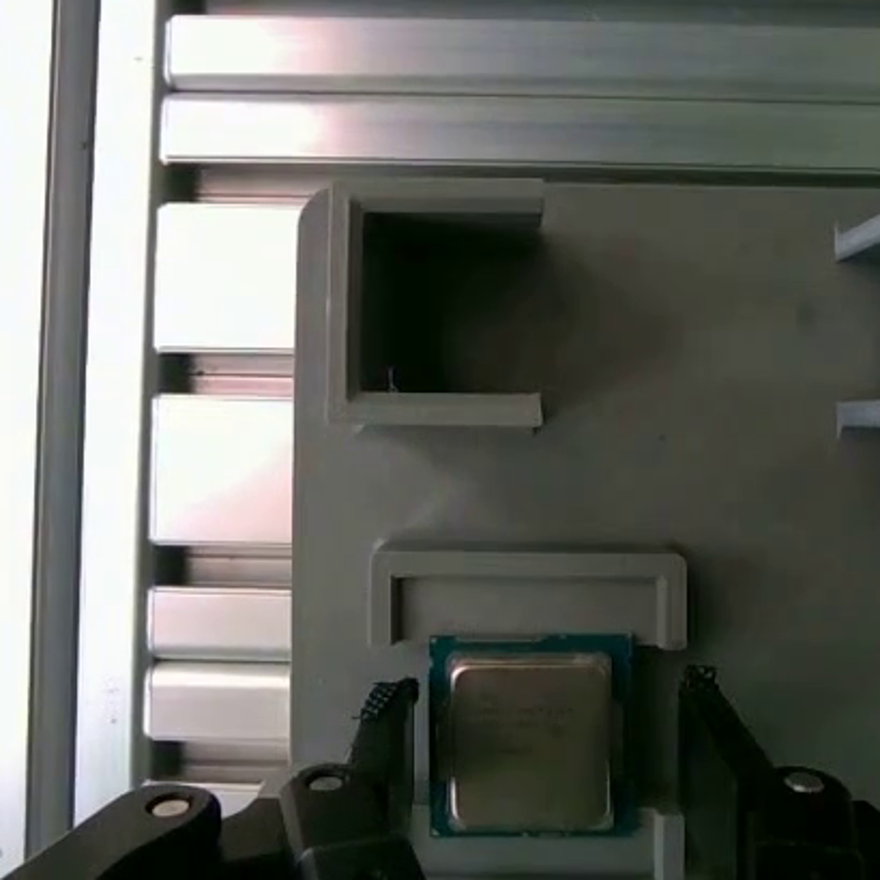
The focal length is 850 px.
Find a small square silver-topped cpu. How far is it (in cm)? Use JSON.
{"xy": [529, 717], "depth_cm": 15.3}
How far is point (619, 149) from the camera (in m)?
0.177
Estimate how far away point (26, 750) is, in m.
0.173
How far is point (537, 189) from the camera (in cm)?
13.3
